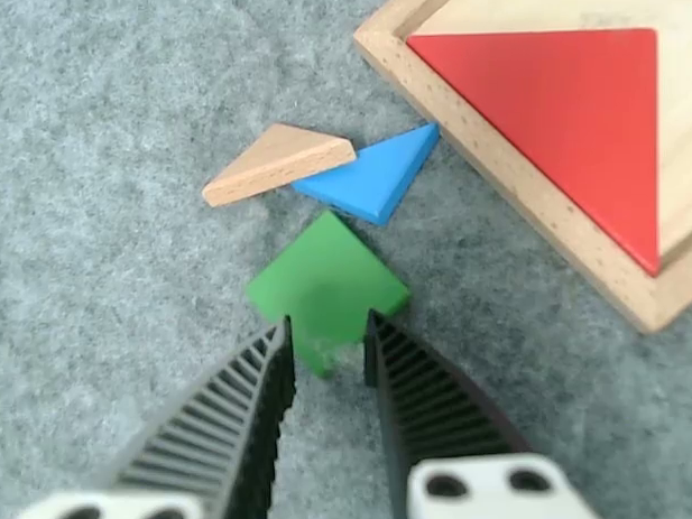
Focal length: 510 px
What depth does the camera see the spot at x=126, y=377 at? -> 0.152 m
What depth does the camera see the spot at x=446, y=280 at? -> 0.136 m
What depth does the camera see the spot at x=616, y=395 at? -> 0.130 m
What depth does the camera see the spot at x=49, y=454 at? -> 0.153 m
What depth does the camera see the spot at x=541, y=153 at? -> 0.132 m
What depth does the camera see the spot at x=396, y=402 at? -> 0.096 m
